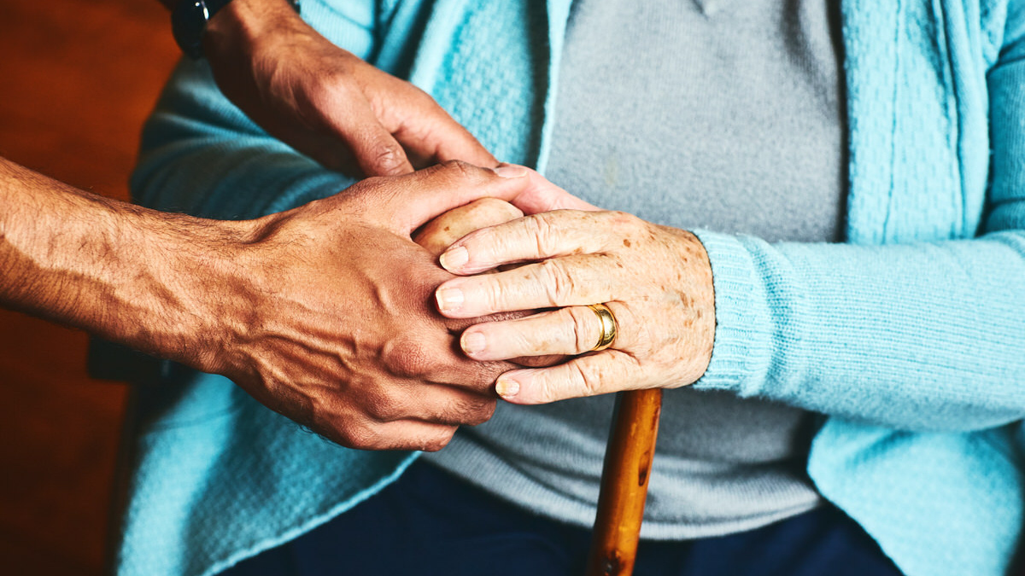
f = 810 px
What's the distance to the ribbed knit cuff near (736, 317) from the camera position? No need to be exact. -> 40 cm
